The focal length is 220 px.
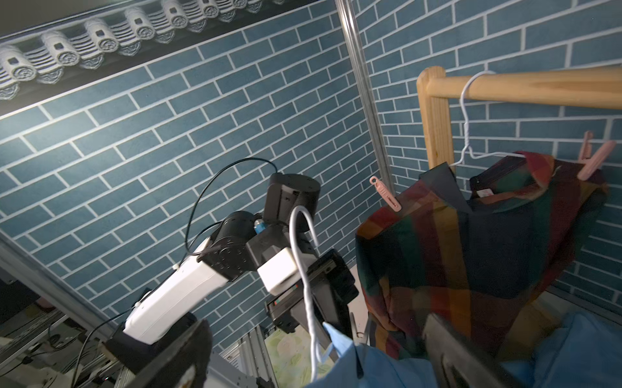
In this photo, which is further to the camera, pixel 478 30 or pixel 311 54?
pixel 311 54

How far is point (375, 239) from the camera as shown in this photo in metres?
0.398

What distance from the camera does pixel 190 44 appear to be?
20.88 inches

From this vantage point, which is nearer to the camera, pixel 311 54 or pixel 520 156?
pixel 520 156

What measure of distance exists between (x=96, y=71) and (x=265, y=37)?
0.394 meters

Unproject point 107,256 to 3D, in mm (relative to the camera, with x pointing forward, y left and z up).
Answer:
(570, 541, -135)

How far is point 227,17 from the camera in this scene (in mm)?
549

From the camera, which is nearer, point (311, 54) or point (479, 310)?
point (479, 310)

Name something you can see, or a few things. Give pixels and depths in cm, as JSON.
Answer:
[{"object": "plaid shirt", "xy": [471, 255], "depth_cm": 37.5}]

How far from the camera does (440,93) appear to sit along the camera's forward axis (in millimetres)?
350

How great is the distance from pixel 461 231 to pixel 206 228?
2.062 feet

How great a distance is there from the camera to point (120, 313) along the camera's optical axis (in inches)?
24.32

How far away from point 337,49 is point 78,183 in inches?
30.34

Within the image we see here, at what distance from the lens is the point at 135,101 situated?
1.679 ft

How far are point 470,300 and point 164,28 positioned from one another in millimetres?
835

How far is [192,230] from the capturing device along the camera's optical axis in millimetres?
645

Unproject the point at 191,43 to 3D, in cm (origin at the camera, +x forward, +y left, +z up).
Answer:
(53.1, 29.8, 35.7)

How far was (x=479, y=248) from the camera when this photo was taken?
0.365 m
